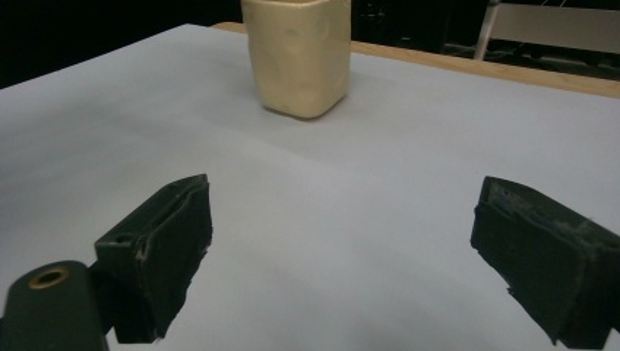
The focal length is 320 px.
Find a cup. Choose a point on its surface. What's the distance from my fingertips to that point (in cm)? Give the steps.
Where the fingertips would meet: at (334, 194), depth ≈ 11.2 cm
Cup: at (297, 28), depth ≈ 26.0 cm
Ahead = object depth − fingertip depth = 26.0 − 11.2 = 14.8 cm
Right of the fingertips ≈ -1.8 cm
Down from the fingertips ≈ -12.7 cm
Distance = √(ahead² + right² + down²) = √(14.8² + (-1.8)² + (-12.7)²) = 19.6 cm
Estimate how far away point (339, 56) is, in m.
0.308
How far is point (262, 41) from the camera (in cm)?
28.5
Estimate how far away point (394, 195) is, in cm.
23.8
